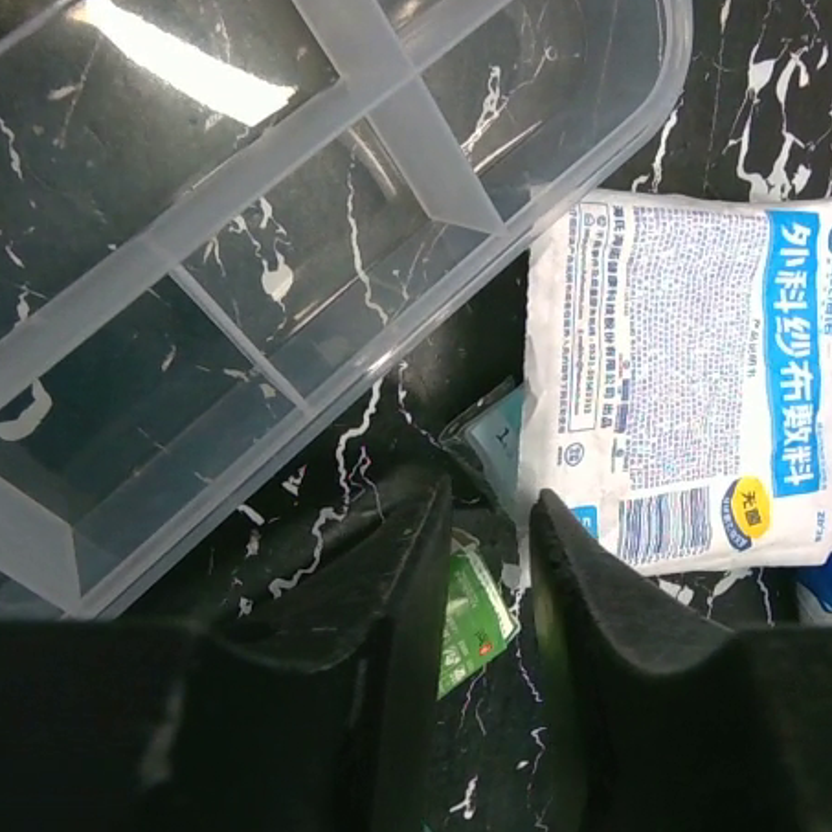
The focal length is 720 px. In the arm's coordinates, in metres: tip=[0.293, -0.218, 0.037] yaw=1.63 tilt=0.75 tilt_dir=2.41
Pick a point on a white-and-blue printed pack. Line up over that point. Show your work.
White-and-blue printed pack: at (706, 340)
Spot straight below the gripper: (439, 466)
Error right in the image ≈ 0.055 m
Error up in the image ≈ 0.028 m
Image right, in the arm's axes = (cos(yaw), sin(yaw)) = (cos(1.63), sin(1.63)) = (-0.059, 0.998)
Image up, in the arm's axes = (-sin(yaw), cos(yaw)) = (-0.998, -0.059)
Move = error right × image right + error up × image up = 0.055 × (-0.059, 0.998) + 0.028 × (-0.998, -0.059) = (-0.031, 0.053) m
Target = tip + move = (0.293, -0.218) + (-0.031, 0.053) = (0.262, -0.165) m
Length of the move = √((-0.031)² + 0.053²) = 0.061 m
Lined up to begin with (within 0.02 m)? 0.061 ≥ 0.02, so no
